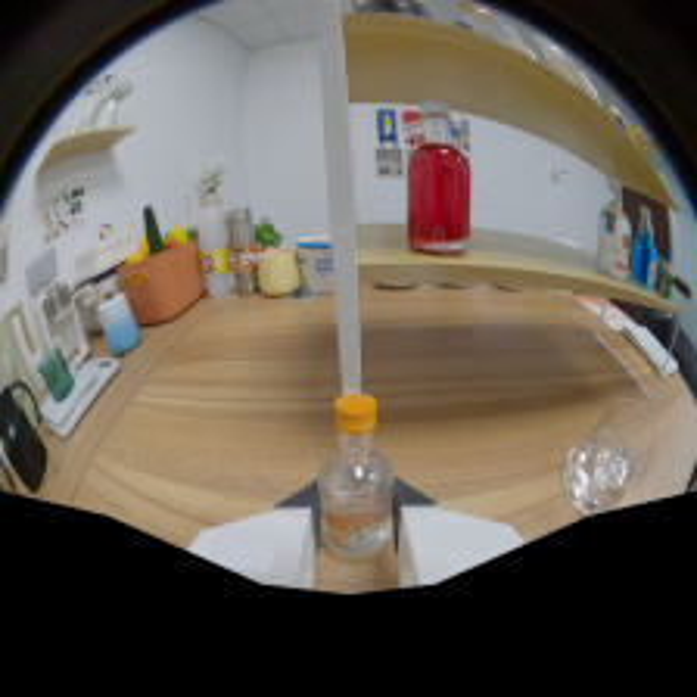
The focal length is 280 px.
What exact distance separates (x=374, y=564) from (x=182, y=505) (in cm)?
16.1

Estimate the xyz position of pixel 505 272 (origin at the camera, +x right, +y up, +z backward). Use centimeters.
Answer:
(8.7, 4.3, -12.8)

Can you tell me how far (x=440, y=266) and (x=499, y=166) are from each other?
2.180m

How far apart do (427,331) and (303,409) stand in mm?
224

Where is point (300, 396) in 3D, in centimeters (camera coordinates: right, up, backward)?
(-5.2, -5.0, -28.9)

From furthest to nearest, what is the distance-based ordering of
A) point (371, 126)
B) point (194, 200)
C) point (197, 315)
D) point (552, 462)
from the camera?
point (371, 126), point (194, 200), point (197, 315), point (552, 462)

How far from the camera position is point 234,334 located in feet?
1.383

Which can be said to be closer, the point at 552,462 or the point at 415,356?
the point at 552,462

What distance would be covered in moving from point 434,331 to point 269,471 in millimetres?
303

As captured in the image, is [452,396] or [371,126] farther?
[371,126]

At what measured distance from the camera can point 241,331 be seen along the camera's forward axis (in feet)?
1.412

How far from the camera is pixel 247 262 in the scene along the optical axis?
1.755 ft

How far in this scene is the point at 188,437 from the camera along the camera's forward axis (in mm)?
236

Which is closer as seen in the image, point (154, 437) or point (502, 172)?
point (154, 437)

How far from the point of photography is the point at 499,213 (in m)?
1.652

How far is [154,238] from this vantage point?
39.1 cm

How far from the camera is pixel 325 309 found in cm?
48.1

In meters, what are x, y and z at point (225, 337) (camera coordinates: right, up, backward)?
(-0.201, 0.021, -0.414)

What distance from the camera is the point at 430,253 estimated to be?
143mm

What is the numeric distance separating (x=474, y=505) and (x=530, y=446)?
8.8 centimetres

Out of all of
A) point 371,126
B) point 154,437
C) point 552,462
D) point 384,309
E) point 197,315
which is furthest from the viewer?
point 371,126

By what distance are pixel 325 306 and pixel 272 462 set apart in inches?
13.04

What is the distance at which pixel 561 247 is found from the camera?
9.44 inches
